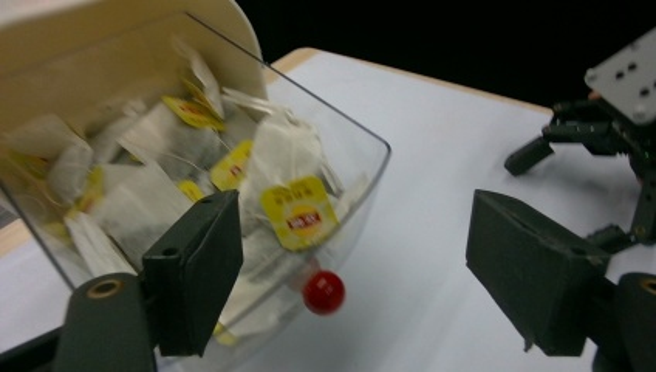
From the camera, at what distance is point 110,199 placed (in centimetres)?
15.2

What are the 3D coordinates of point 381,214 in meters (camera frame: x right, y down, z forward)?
(0.049, 0.026, 0.313)

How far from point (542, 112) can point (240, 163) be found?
0.381 m

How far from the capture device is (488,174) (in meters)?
0.338

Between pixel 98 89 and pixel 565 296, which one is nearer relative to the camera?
pixel 565 296

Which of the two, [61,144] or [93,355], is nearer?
[93,355]

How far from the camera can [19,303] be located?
11.01 inches

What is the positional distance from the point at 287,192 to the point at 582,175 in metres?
0.324

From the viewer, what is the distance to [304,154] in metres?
0.140

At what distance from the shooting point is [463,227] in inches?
11.72

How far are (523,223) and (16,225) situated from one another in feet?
1.590

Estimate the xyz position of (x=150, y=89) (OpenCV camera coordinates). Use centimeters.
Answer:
(-10.4, -5.7, 19.5)

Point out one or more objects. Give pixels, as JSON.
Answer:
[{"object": "red knob", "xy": [322, 292]}]

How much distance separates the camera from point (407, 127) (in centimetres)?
39.8

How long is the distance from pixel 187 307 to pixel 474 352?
0.223 m

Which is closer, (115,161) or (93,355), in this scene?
(93,355)

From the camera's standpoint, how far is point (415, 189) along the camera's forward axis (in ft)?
1.086

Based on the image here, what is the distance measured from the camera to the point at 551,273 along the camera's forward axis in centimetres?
6.9
